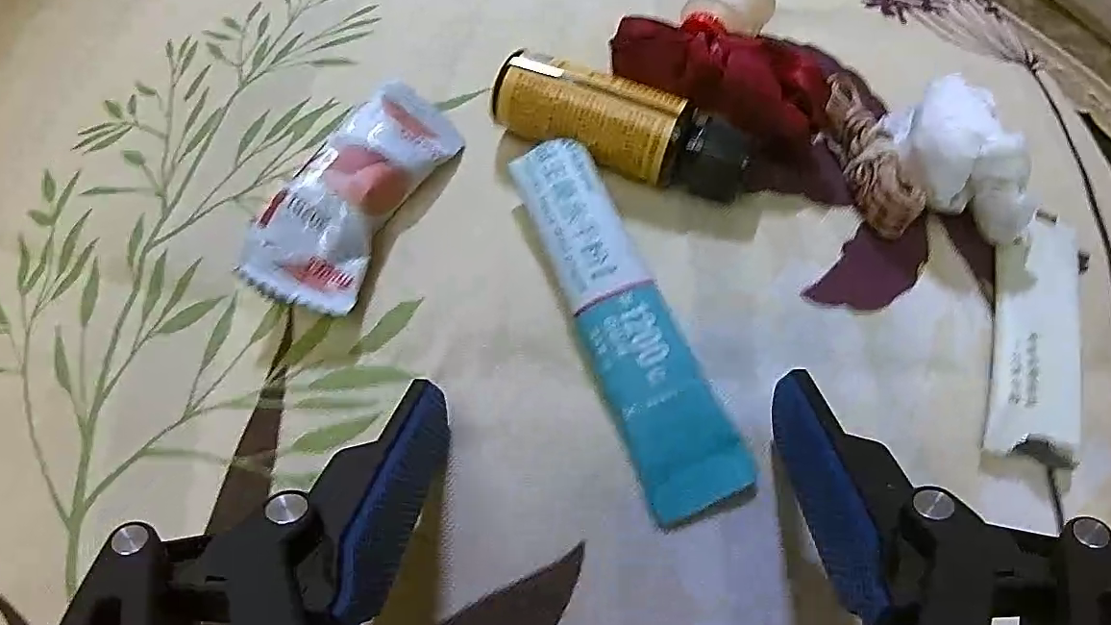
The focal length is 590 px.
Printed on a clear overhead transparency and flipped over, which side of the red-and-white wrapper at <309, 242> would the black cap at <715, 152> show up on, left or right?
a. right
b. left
b.
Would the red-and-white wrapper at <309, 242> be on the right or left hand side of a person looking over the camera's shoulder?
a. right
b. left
b.
